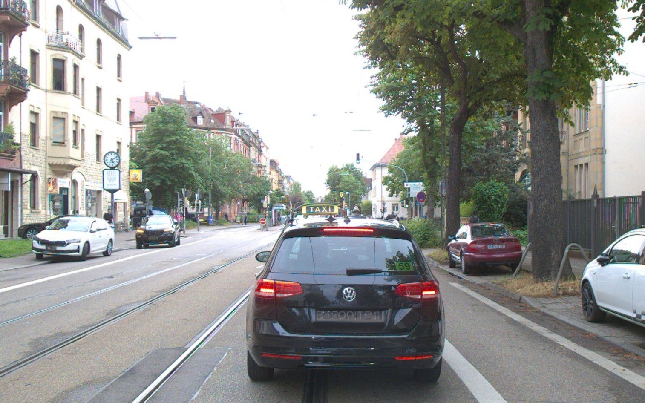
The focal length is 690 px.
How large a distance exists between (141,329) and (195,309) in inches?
78.1

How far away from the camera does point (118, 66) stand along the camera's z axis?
191ft

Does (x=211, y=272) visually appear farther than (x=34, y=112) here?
No

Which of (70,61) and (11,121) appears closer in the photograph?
(11,121)

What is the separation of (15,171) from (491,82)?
25.1m

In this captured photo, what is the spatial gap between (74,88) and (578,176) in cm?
3194

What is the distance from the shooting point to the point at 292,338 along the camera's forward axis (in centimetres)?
550

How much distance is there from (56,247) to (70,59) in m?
23.0

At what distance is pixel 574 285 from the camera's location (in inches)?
530

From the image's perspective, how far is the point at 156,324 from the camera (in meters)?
9.67

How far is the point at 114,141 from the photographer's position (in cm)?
5658

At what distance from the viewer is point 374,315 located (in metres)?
5.50

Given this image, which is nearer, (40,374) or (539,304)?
(40,374)

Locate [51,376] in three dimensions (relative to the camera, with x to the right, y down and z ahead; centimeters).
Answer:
(-258, 159, 664)

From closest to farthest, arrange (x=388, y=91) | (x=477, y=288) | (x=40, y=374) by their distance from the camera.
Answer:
(x=40, y=374) < (x=477, y=288) < (x=388, y=91)

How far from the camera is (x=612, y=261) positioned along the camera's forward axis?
9.71 metres

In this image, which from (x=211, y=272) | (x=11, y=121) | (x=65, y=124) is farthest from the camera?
(x=65, y=124)

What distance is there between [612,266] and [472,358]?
334 centimetres

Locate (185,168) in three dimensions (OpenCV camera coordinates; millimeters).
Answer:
(-15294, -3554, 78034)

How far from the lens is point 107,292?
14.0 metres

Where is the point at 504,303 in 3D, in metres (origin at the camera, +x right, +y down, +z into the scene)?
(3.45, 1.84, 12.86)

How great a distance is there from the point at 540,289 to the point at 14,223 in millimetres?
33349

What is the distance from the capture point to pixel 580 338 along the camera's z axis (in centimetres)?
910
